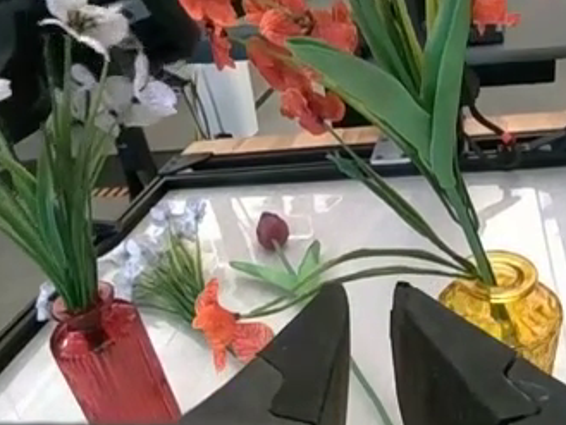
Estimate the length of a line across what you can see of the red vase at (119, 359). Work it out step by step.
Actual size ~ 4.9 cm
Edges: (67, 382), (152, 346)
Size in pixels = sqrt((152 - 67)**2 + (382 - 346)**2) = 92 px
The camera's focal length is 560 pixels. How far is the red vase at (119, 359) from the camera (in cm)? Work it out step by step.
Depth = focal length * actual size / size in pixels = 560 * 4.9 / 92 = 29.8 cm
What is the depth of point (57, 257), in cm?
27.8
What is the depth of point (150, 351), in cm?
33.2
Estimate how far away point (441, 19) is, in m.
0.209
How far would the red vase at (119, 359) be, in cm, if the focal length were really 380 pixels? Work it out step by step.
Depth = focal length * actual size / size in pixels = 380 * 4.9 / 92 = 20.2 cm
